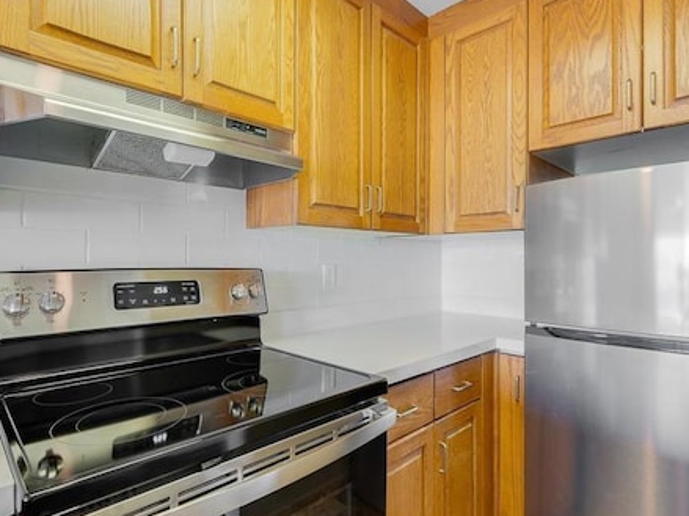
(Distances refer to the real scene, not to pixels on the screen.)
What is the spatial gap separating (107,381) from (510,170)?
5.26ft

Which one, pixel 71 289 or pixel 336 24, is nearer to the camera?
pixel 71 289

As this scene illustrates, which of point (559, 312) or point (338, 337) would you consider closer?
point (559, 312)

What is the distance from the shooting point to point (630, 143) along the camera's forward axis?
5.19ft

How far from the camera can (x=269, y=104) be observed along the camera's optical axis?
1300mm

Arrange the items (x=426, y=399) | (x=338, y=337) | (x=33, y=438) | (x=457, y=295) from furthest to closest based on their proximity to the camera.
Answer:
(x=457, y=295) > (x=338, y=337) > (x=426, y=399) > (x=33, y=438)

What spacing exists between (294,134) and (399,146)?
597 millimetres

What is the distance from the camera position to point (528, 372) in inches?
58.0

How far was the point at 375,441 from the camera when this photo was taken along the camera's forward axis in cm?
109

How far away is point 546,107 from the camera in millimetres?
1659

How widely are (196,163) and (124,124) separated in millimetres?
249

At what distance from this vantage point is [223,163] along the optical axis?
129 cm

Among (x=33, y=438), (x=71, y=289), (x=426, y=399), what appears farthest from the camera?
(x=426, y=399)

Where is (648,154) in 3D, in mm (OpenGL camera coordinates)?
(1181, 403, -1686)

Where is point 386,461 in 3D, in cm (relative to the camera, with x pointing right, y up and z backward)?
(11, -56, -116)

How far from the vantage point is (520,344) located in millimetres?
1568

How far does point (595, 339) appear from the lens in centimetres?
132

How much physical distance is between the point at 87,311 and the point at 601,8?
6.34 feet

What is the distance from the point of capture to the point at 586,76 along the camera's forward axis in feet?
5.14

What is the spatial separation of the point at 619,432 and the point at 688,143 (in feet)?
3.48

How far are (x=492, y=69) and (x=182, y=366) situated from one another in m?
1.67

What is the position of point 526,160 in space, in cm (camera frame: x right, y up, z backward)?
(72, 39, -171)

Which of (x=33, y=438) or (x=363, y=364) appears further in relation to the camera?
(x=363, y=364)
